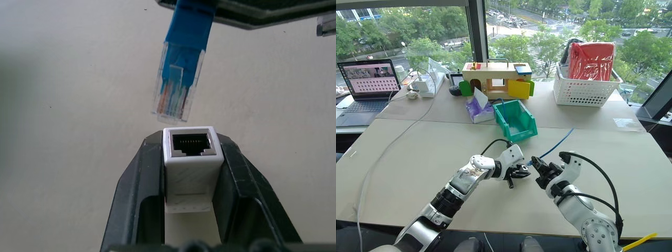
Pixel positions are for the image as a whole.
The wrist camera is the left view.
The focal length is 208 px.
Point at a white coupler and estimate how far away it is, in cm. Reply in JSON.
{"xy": [190, 158], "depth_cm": 7.0}
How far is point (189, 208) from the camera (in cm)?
8.3
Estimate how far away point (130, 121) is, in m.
0.117
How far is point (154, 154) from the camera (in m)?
0.073
